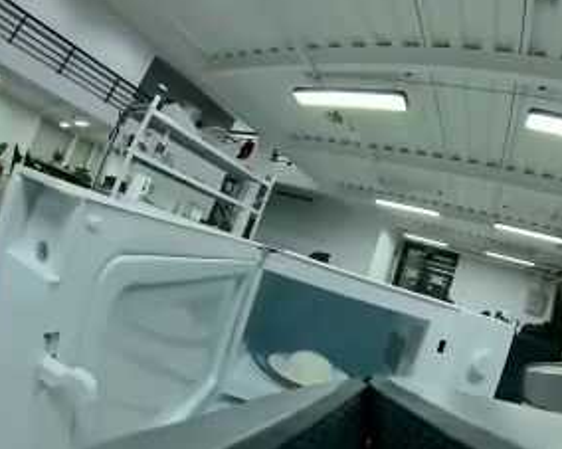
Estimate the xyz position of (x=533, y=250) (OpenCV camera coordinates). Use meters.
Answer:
(3.885, 0.389, 3.580)

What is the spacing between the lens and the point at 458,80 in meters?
2.148

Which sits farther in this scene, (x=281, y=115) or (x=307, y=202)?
(x=307, y=202)

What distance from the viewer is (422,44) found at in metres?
2.000

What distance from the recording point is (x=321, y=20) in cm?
226.2

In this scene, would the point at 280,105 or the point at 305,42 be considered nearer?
the point at 305,42

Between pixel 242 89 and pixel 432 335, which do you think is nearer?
pixel 432 335

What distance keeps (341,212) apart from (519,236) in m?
2.947

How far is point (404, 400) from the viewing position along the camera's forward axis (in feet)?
0.257

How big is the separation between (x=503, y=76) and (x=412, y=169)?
2.309 metres

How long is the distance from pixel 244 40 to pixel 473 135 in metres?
2.689

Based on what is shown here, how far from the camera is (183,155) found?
350.1 centimetres

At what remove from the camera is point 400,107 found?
2.341 meters

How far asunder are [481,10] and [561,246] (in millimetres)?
4040

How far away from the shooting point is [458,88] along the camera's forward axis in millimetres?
2246

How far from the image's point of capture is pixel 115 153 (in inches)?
120.49

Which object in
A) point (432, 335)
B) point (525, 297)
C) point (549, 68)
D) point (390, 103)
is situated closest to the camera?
point (432, 335)

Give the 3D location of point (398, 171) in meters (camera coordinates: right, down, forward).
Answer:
(1.699, -0.810, 4.122)

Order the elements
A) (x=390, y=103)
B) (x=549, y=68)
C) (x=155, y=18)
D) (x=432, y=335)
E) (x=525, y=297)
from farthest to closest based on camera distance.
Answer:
1. (x=525, y=297)
2. (x=155, y=18)
3. (x=390, y=103)
4. (x=549, y=68)
5. (x=432, y=335)

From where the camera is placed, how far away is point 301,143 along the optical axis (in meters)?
4.649

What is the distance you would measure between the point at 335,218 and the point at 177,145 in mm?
2560

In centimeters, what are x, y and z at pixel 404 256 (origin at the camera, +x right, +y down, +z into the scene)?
(199.4, 52.0, 455.7)

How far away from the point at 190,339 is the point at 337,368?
27.4 cm
